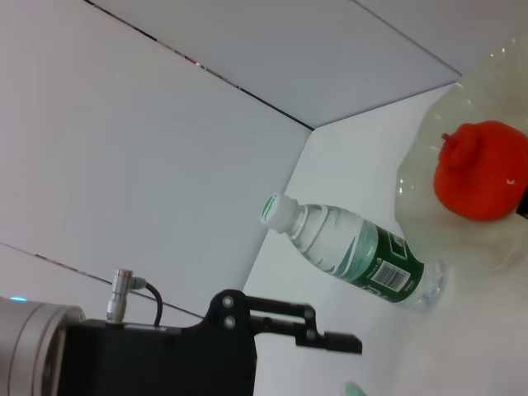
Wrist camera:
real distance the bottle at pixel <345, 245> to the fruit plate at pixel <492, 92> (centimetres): 21
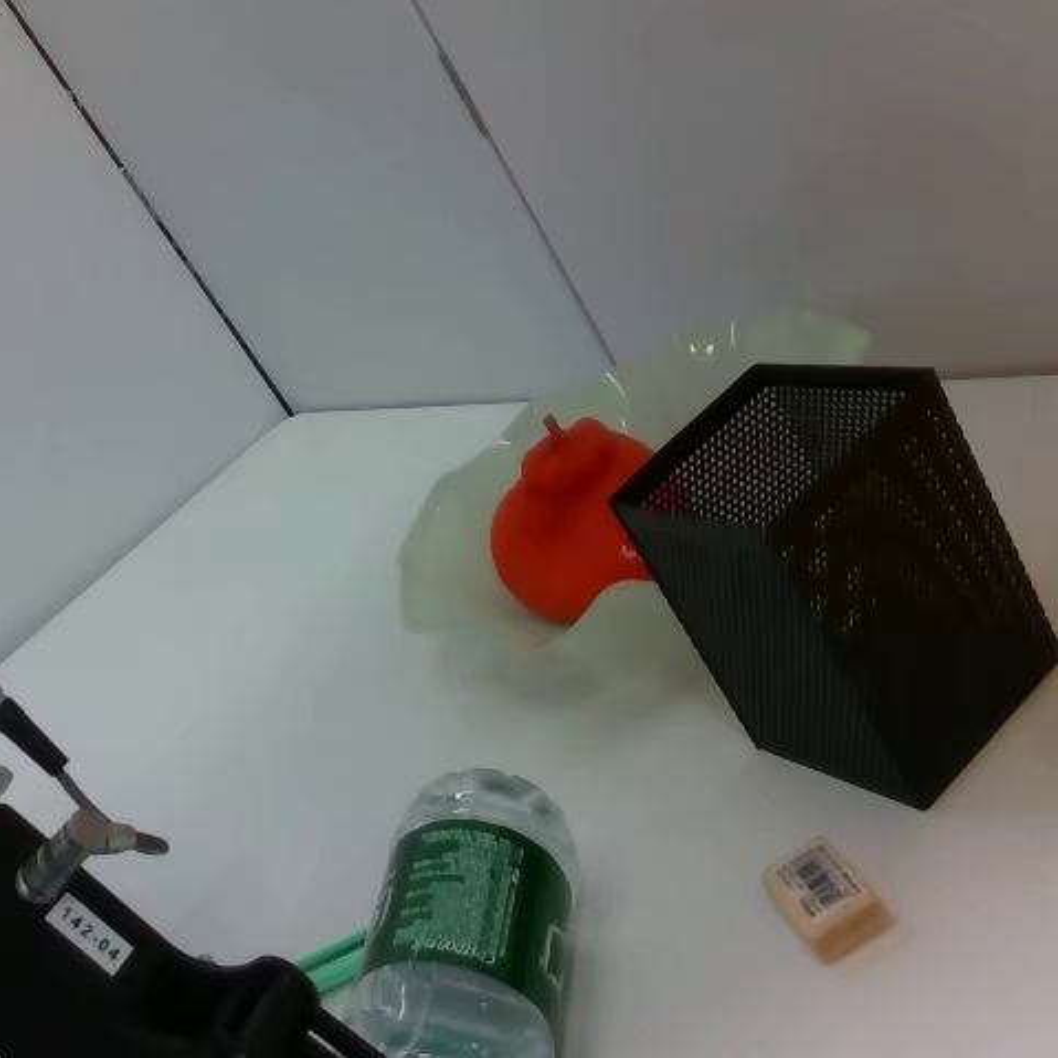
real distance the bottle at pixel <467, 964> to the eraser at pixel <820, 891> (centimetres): 10
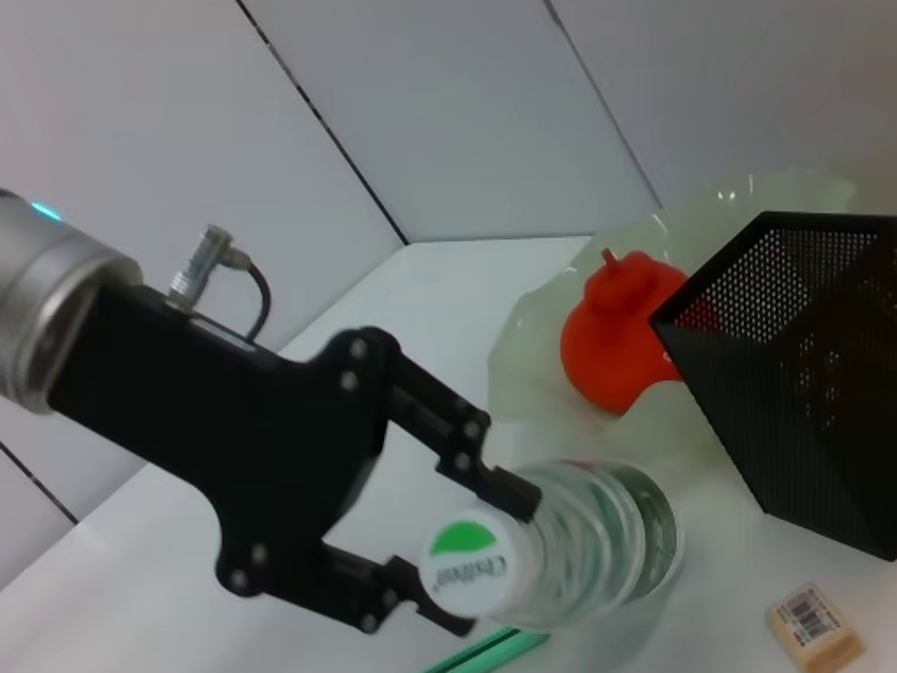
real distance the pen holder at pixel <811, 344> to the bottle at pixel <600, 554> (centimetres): 10
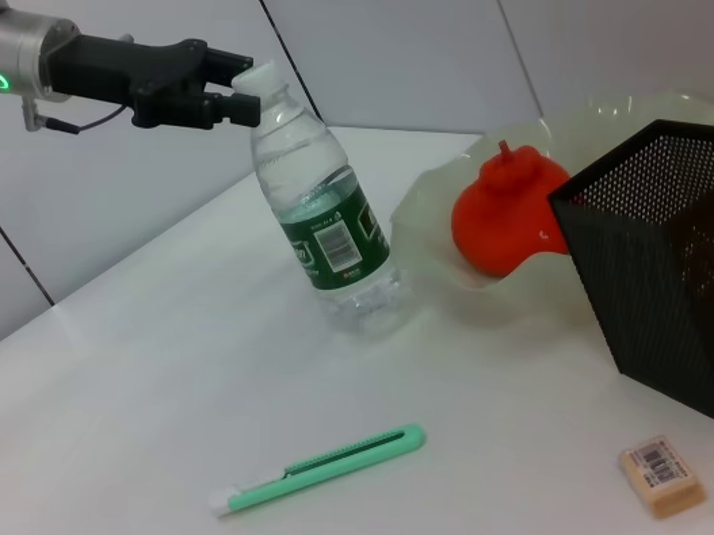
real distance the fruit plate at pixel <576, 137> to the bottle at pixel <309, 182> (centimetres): 21
